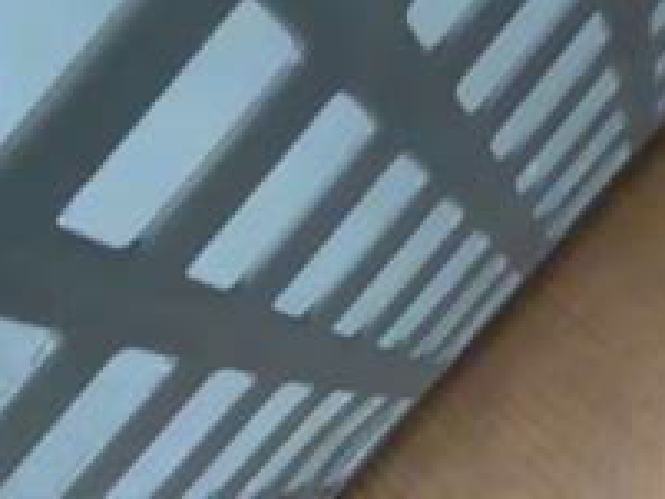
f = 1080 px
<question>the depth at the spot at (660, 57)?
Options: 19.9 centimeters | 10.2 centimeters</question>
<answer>19.9 centimeters</answer>
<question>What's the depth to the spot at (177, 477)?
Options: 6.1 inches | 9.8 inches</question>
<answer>6.1 inches</answer>
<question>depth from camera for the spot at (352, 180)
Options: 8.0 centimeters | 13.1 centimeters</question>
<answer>13.1 centimeters</answer>
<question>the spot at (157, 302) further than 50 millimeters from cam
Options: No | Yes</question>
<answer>Yes</answer>
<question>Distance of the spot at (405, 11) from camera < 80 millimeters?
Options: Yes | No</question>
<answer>No</answer>
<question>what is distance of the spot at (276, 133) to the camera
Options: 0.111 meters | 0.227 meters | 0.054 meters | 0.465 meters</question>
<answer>0.111 meters</answer>
